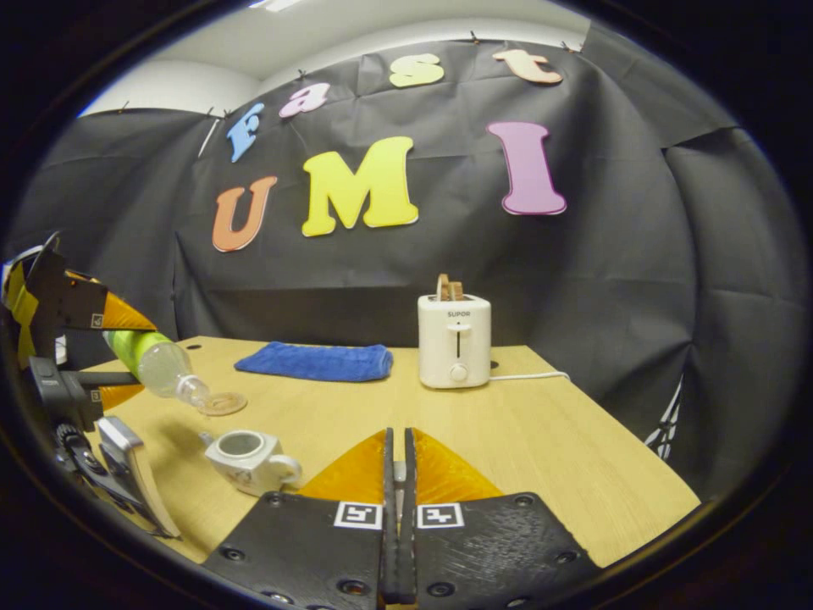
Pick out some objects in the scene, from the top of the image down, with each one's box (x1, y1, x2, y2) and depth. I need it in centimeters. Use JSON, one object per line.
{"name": "pink letter", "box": [487, 122, 567, 215], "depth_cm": 52.1}
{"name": "yellow letter", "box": [302, 136, 418, 236], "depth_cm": 65.4}
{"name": "orange letter", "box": [213, 176, 277, 252], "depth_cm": 81.6}
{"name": "white toaster", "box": [418, 294, 491, 388], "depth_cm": 43.0}
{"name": "blue cloth", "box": [235, 341, 393, 382], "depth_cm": 55.2}

